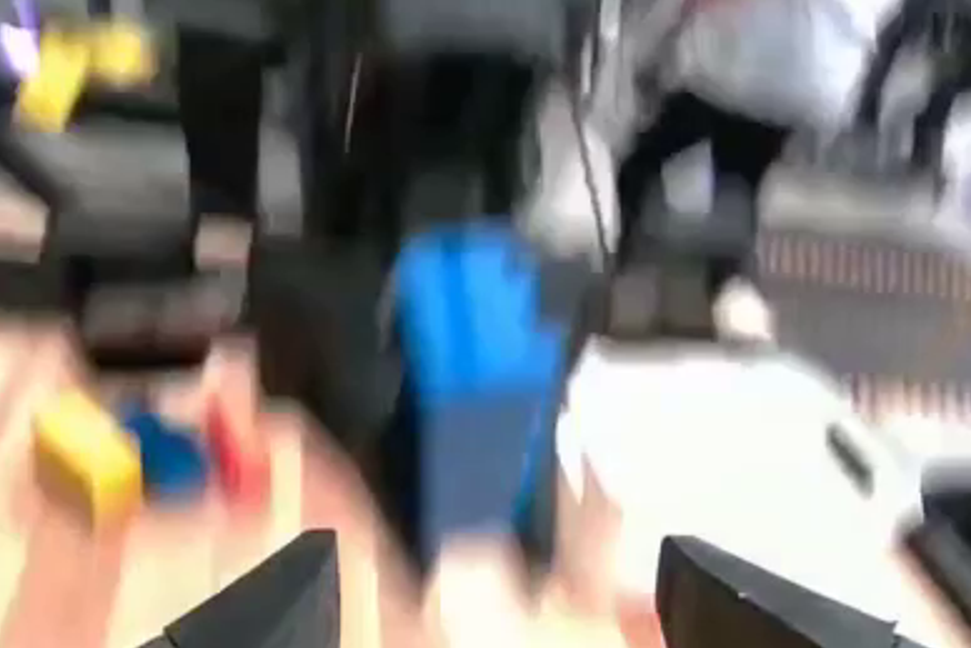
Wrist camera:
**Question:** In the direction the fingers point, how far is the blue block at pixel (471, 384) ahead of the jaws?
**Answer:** roughly 3.1cm

